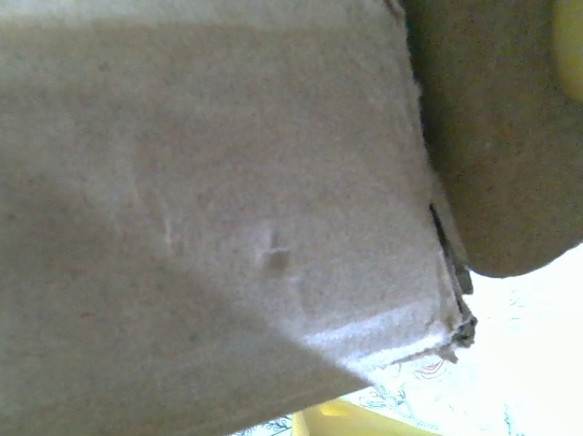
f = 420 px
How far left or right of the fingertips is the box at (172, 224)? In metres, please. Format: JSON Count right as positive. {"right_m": -0.011}
